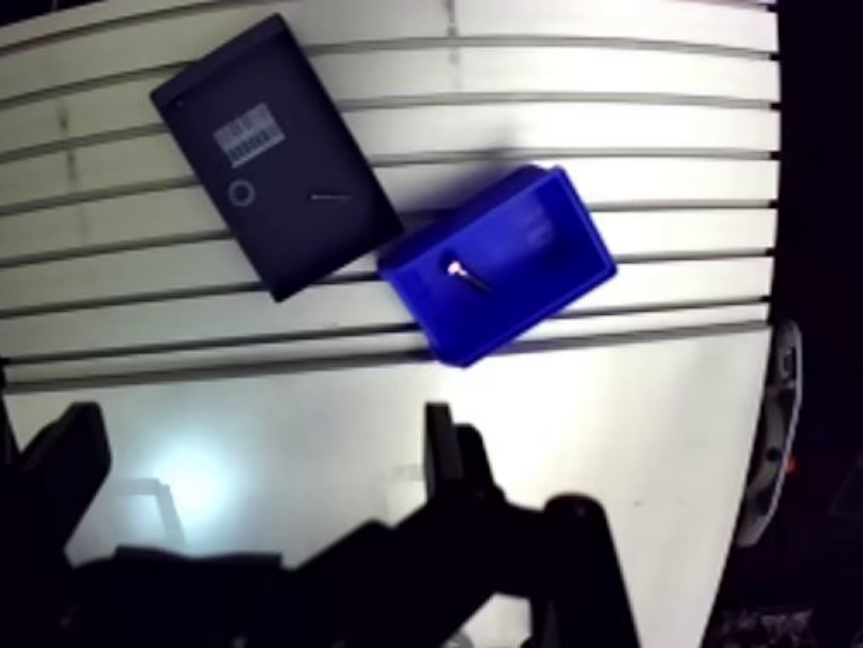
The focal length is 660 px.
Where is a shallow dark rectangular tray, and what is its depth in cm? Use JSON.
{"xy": [267, 145], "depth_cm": 53.0}
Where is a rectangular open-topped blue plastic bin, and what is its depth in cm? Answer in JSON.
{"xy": [509, 259], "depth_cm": 58.0}
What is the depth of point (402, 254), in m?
0.537
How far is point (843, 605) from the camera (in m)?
2.133
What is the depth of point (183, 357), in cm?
60.2
